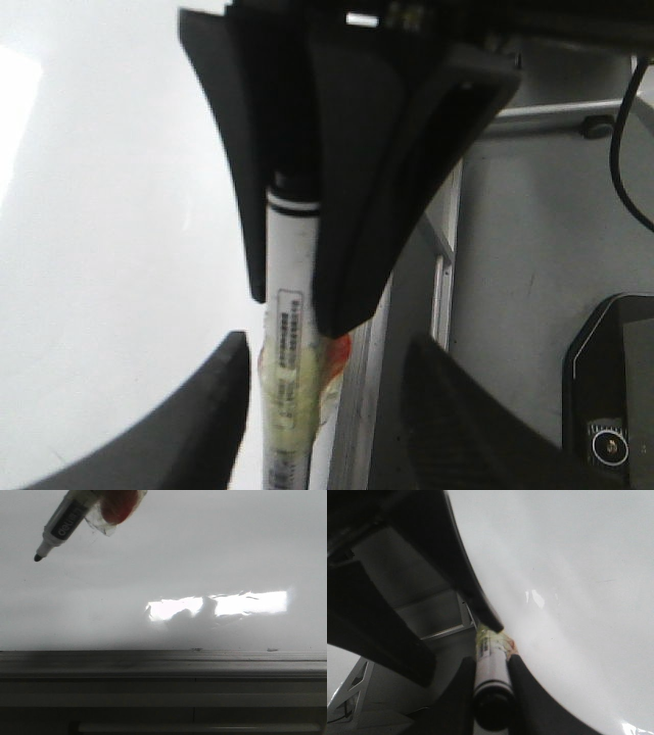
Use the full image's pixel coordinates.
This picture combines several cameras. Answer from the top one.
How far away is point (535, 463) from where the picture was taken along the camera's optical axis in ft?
0.225

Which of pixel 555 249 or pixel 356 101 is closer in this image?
pixel 356 101

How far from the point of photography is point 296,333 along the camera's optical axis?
0.365ft

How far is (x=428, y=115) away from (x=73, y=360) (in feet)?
0.699

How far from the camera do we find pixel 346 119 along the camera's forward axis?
0.297 feet

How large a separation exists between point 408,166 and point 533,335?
1.003m

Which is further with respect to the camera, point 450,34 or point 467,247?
point 467,247

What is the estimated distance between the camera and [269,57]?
0.091m

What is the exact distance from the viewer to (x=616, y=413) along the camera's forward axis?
825 millimetres

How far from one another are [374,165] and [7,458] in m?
0.218

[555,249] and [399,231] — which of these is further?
[555,249]

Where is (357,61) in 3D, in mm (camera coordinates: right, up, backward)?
(5, 27, -84)

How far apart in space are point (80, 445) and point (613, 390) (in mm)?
870

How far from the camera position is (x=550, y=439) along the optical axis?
0.923 metres

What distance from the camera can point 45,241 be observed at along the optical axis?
243mm

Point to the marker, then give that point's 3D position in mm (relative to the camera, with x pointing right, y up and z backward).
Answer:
[288, 264], at (-8, -9, -107)

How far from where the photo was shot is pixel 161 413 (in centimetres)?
7.7

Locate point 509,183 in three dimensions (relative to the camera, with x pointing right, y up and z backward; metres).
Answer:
(0.412, 0.094, -1.148)
